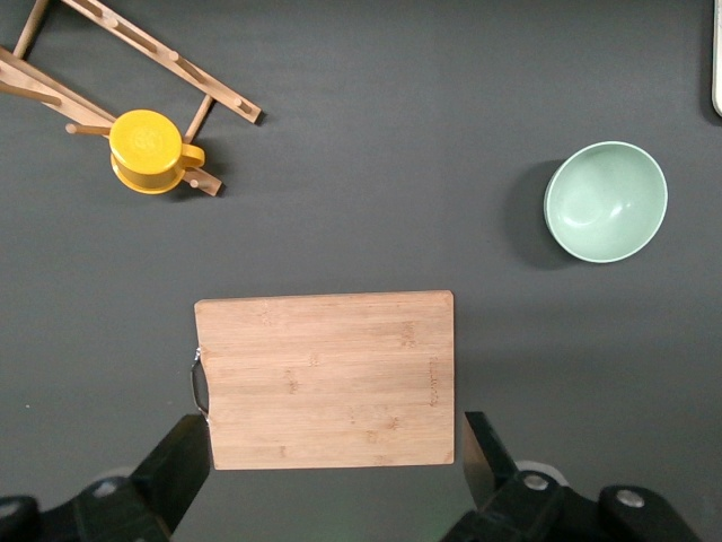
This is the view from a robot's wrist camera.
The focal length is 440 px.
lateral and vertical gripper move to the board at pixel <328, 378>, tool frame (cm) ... 4 to the left / 11 down
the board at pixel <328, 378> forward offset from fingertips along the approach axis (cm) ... 40
